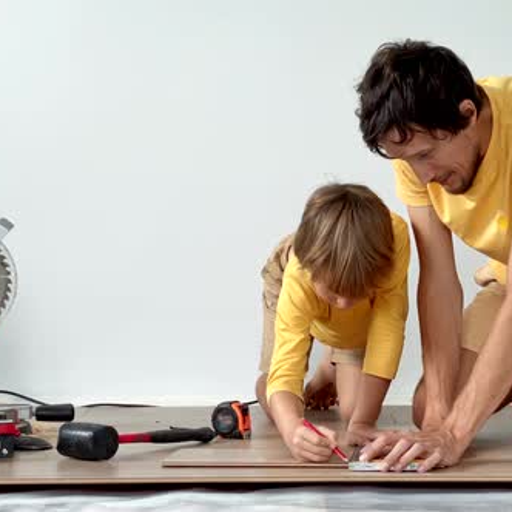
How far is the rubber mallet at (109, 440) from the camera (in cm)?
212.1
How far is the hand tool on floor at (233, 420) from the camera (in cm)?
243.9
